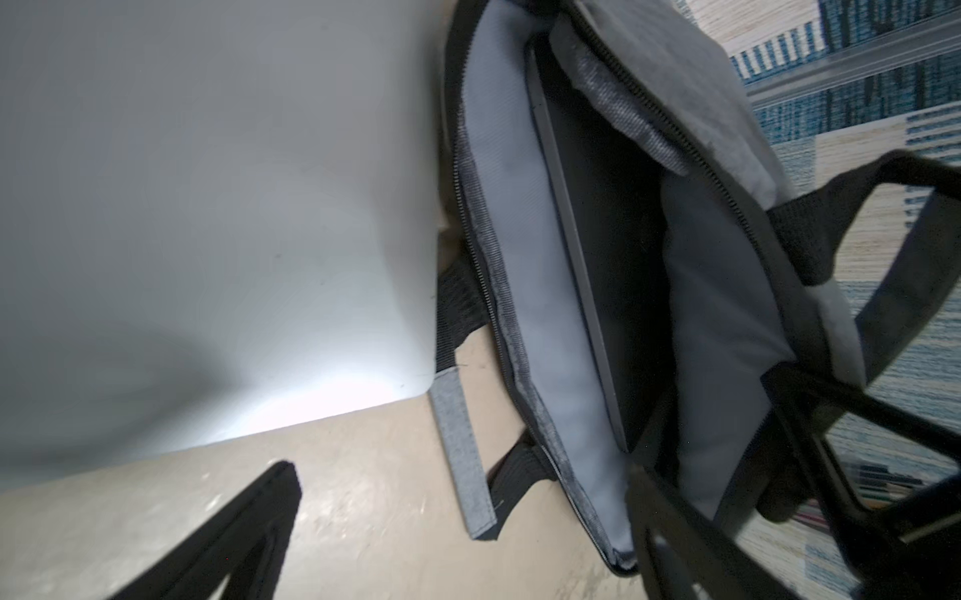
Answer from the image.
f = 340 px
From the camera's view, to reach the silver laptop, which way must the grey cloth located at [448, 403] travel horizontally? Left.
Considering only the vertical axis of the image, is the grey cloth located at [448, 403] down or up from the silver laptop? Down.
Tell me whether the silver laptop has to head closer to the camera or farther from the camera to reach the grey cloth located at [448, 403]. Farther.
